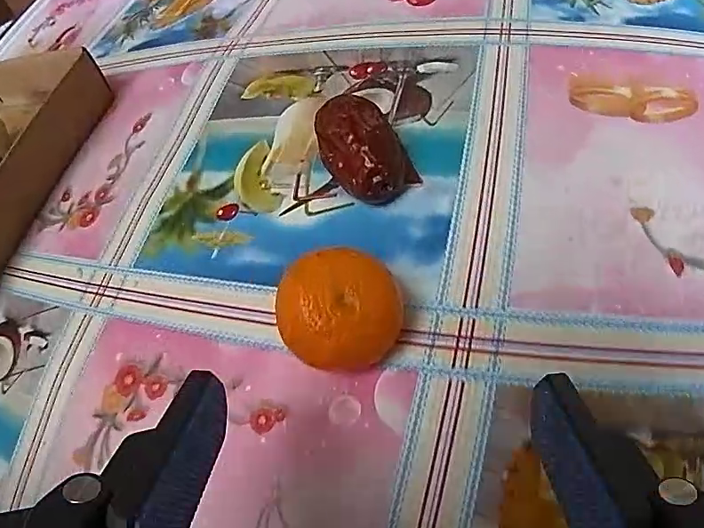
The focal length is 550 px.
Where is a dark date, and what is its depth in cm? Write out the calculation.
Location: (362, 149)
Edge pixels: (329, 170), (393, 129)
Span in pixels = sqrt((393 - 329)**2 + (170 - 129)**2) = 76 px
Physical span ~ 2.7 cm
Depth = focal length * physical span / span in pixels = 550 * 2.7 / 76 = 19.5 cm
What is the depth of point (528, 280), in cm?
16.6
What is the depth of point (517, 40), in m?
0.231
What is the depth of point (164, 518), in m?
0.076
